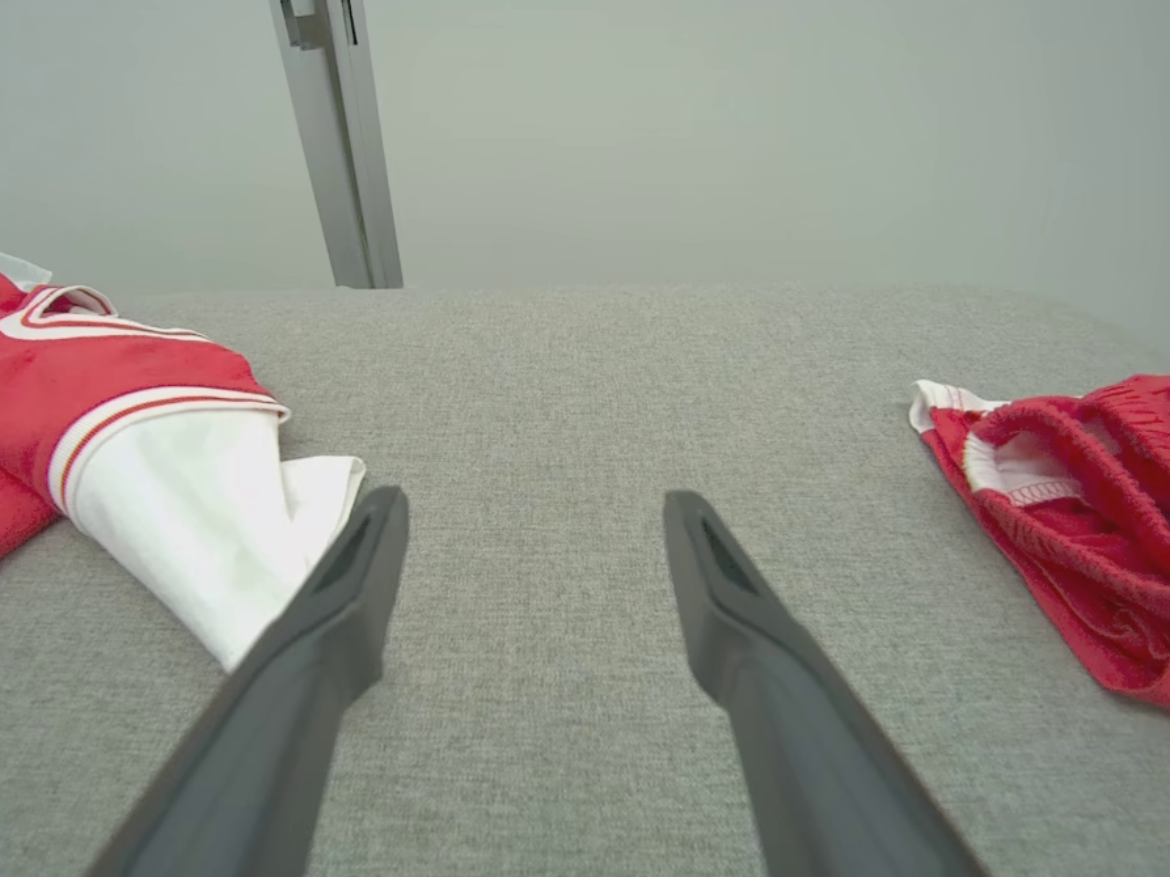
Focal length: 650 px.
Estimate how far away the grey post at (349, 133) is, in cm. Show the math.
Physical size ~ 7.5 cm
Edges: (302, 141), (379, 129)
Size in the image = sqrt((379 - 302)**2 + (141 - 129)**2) = 78 px
Distance from the camera = focal length * physical size / size in the image = 650 * 7.5 / 78 = 62.5 cm
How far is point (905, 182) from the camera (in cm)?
61.8
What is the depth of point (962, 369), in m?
0.298
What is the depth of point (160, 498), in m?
0.190
